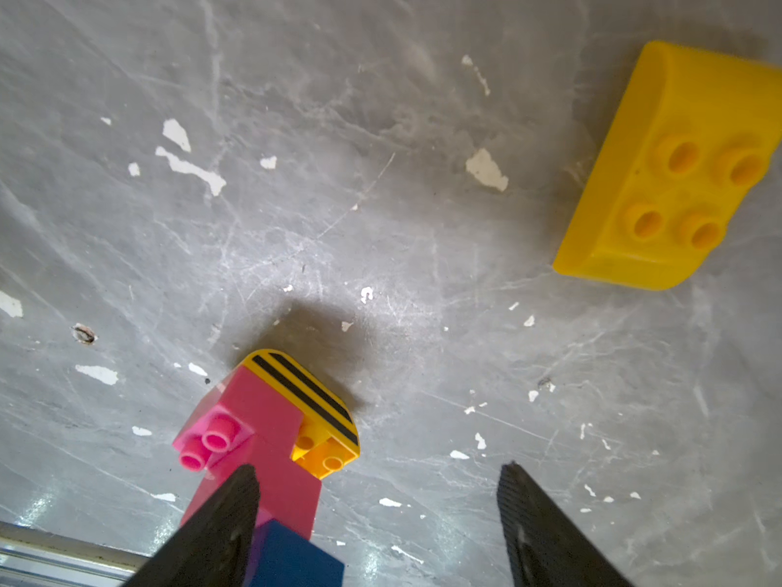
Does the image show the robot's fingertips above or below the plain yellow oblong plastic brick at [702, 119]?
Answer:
below
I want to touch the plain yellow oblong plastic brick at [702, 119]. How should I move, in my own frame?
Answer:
right 84 millimeters, up 88 millimeters, forward 33 millimeters
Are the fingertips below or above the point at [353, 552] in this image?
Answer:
above
